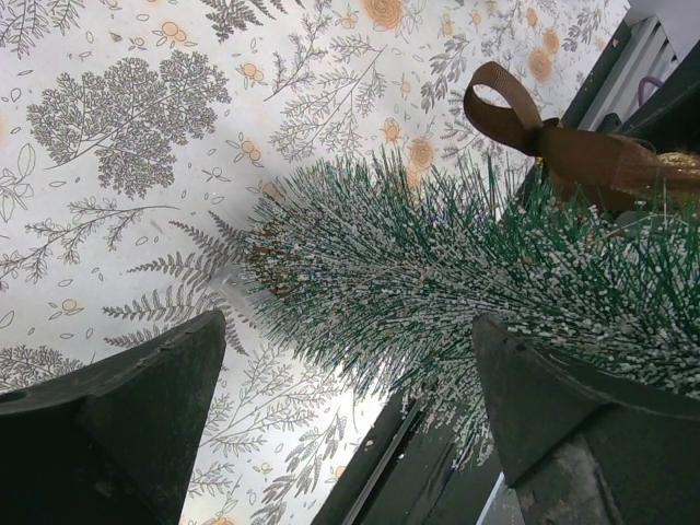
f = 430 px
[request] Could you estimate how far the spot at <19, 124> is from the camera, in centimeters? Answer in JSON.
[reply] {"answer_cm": 25.8}
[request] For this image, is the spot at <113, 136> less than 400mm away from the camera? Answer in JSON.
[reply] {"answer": true}
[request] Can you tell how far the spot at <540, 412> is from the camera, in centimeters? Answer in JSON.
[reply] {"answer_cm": 9.5}
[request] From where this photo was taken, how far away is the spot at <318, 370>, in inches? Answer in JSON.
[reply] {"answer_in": 13.7}
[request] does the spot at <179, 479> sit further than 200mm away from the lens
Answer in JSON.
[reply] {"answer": false}
